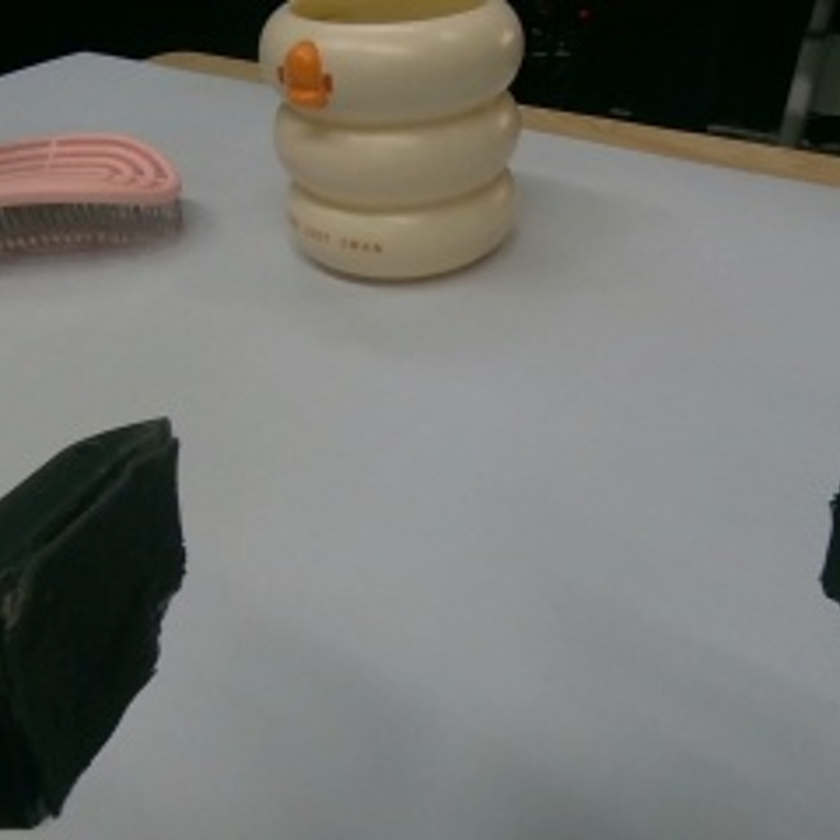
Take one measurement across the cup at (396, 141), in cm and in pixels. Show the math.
True span: about 9.3 cm
Endpoints: (278, 141), (516, 141)
Apparent span = 516 - 278 = 238 px
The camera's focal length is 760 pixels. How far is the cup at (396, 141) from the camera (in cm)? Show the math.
Depth = focal length * true span / apparent span = 760 * 9.3 / 238 = 29.7 cm
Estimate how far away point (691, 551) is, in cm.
20.4
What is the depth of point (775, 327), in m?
0.283
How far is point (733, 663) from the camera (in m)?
0.178
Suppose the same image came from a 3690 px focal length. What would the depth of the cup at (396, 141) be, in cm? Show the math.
Depth = focal length * true span / apparent span = 3690 * 9.3 / 238 = 144.2 cm
